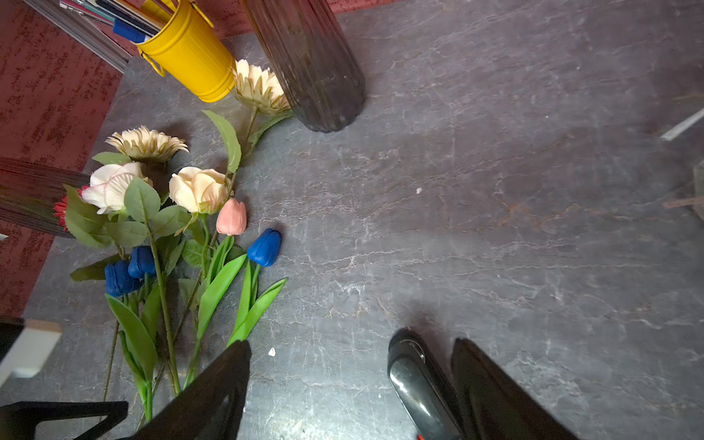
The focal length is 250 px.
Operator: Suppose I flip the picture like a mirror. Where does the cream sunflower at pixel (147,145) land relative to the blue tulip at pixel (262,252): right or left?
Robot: right
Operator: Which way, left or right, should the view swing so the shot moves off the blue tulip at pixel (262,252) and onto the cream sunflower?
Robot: left
